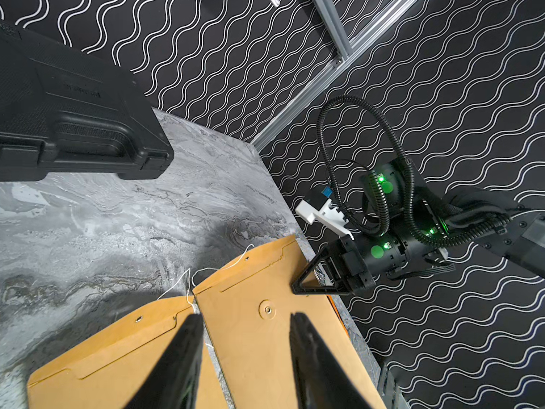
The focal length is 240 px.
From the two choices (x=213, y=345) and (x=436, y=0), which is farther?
(x=436, y=0)

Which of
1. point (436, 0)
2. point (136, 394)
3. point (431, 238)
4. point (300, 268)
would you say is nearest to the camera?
point (136, 394)

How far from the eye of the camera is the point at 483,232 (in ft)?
0.998

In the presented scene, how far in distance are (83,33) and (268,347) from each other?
0.528 metres

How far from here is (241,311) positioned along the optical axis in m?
0.326

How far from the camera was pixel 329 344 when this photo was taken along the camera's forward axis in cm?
31.3

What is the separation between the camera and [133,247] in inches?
11.76

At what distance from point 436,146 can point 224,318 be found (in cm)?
63.5

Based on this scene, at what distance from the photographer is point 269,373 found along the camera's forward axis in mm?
309

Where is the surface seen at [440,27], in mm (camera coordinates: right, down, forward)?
(428, -427, 646)

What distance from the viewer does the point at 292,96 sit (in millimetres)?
802

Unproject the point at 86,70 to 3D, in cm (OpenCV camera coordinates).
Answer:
(-25.5, -17.3, 30.0)

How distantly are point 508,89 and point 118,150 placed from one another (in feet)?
2.614

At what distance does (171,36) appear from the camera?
43.9 centimetres

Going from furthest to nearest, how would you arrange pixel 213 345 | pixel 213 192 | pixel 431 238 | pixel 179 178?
pixel 213 192 > pixel 179 178 > pixel 431 238 > pixel 213 345

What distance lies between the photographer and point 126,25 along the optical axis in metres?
0.382

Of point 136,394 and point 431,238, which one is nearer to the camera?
point 136,394

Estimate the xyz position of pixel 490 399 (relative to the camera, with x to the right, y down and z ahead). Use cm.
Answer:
(45.9, 38.6, 59.1)

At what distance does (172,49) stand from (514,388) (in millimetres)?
957

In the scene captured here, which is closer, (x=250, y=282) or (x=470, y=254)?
(x=250, y=282)

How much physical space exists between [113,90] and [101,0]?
148mm

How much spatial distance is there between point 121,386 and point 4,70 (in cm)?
30.9

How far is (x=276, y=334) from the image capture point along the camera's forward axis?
0.330m
